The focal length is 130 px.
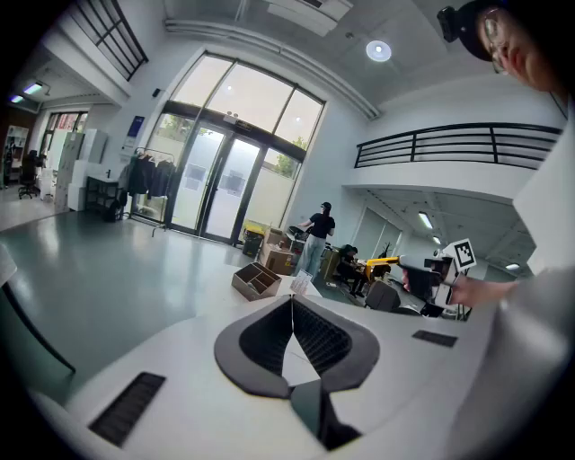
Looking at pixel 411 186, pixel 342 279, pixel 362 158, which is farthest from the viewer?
pixel 342 279

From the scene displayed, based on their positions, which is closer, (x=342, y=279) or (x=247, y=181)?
(x=247, y=181)

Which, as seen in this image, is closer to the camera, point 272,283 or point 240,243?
point 272,283

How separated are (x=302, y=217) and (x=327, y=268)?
4.386 feet

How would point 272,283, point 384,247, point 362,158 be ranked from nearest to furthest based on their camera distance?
1. point 272,283
2. point 362,158
3. point 384,247

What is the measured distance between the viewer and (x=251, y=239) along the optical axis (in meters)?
2.779

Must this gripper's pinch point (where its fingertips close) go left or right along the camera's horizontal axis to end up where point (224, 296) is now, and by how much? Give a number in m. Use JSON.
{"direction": "left", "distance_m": 0.309}

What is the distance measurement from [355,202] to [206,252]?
156.69 inches

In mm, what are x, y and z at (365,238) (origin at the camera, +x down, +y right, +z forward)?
(304, 2681, 4423)

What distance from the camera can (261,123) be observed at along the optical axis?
2651 mm

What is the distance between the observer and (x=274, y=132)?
2.774 metres

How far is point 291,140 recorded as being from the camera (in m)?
2.978

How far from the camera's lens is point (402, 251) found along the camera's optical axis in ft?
16.415

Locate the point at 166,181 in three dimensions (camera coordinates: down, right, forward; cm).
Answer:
(-92.6, -230.9, 197.2)

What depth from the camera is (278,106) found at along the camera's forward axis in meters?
2.664

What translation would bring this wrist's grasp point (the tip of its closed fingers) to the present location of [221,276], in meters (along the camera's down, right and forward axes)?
(0.208, -0.388, 0.588)

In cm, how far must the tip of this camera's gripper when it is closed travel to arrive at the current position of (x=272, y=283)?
60.5

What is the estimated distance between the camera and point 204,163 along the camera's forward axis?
2.475m

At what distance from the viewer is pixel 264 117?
263.1cm

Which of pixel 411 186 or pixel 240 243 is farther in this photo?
pixel 240 243

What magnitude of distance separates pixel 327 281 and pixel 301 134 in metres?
3.831

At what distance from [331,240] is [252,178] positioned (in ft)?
8.451

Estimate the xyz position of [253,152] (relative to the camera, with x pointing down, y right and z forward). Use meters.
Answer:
(-1.766, -0.799, 2.791)

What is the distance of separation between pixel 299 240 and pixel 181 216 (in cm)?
266.4

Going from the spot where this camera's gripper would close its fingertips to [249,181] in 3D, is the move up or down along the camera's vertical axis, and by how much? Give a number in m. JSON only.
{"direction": "up", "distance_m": 1.151}

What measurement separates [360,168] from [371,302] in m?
2.970

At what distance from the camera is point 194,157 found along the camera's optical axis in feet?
7.779
